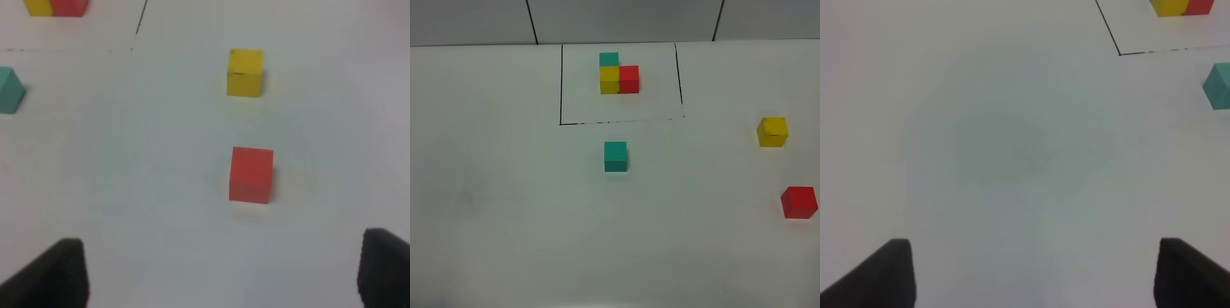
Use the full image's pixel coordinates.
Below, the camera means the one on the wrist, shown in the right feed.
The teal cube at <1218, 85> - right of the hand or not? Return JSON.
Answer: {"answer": true}
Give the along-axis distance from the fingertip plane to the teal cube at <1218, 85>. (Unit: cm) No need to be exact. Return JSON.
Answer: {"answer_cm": 35}
